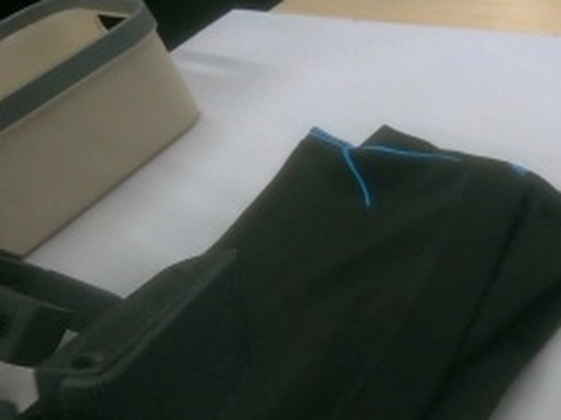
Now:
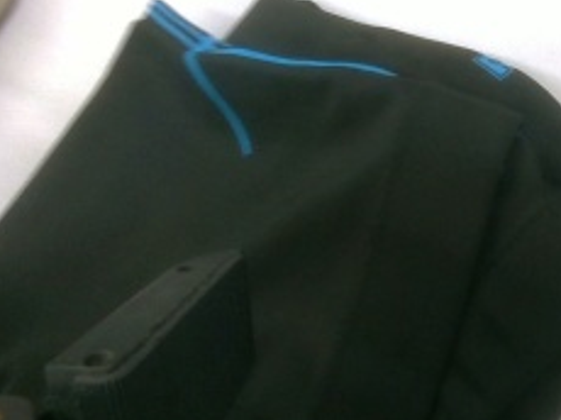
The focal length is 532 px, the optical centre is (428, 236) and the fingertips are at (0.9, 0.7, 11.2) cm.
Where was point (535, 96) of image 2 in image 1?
[539, 182]
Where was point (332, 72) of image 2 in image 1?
[429, 156]
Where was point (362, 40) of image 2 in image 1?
[442, 147]
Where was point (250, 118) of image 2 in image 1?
[373, 185]
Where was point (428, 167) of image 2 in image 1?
[478, 201]
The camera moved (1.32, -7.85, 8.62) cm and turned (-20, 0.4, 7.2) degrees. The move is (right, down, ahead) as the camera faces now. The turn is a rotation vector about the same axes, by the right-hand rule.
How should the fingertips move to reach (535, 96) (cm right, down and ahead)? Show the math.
Same point in image 1: (539, 182)
Lens distortion: small
With the camera's turn undone = (539, 182) rotated by (20, -0.4, -7.2) degrees = (526, -36)
Parallax in y = -36 − 96 = -132 px
Pixels from centre = -36 − 236 = -272 px
Depth = (focal length × move down − pixels from centre × move ahead) / parallax = (532 × (-7.85) − (-272) × 8.62) / (-132) = (-4176.2 − (-2344.64)) / (-132) = -1831.56 / (-132) = 13.9 cm
Right of the camera = (x − centre x) × depth / focal length = (535 − 428) × 13.9 / 532 = 2.8 cm
Down from the camera = (y − centre y) × depth / focal length = (96 − 236) × 13.9 / 532 = -3.7 cm
From the fingertips = (right, down, depth) − fingertips = (2.8, -3.7, 13.9) − (0.9, 0.7, 11.2) = (1.9, -4.4, 2.7) cm
Between the fingers? no
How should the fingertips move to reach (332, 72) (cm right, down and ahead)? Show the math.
Same point in image 1: (429, 156)
Lens distortion: small
With the camera's turn undone = (429, 156) rotated by (20, -0.4, -7.2) degrees = (401, -52)
Parallax in y = -52 − 72 = -124 px
Pixels from centre = -52 − 236 = -288 px
Depth = (focal length × move down − pixels from centre × move ahead) / parallax = (532 × (-7.85) − (-288) × 8.62) / (-124) = (-4176.2 − (-2482.56)) / (-124) = -1693.64 / (-124) = 13.7 cm
Right of the camera = (x − centre x) × depth / focal length = (332 − 428) × 13.7 / 532 = -2.5 cm
Down from the camera = (y − centre y) × depth / focal length = (72 − 236) × 13.7 / 532 = -4.2 cm
From the fingertips = (right, down, depth) − fingertips = (-2.5, -4.2, 13.7) − (0.9, 0.7, 11.2) = (-3.4, -4.9, 2.5) cm
Between the fingers? no
